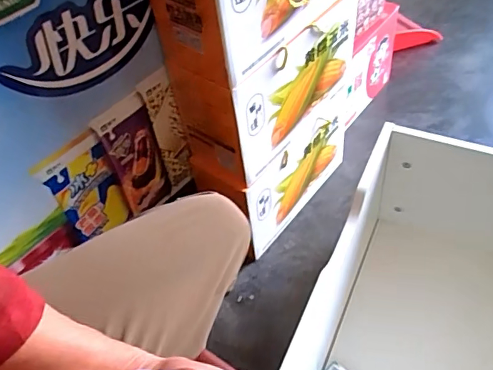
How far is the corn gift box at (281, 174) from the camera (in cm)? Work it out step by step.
Edge pixels: (194, 175), (346, 105)
True span ~ 35.3 cm
Apparent span = sqrt((346 - 194)**2 + (175 - 105)**2) = 167 px
Focal length ~ 470 px
Depth = focal length * true span / apparent span = 470 * 35.3 / 167 = 99.3 cm
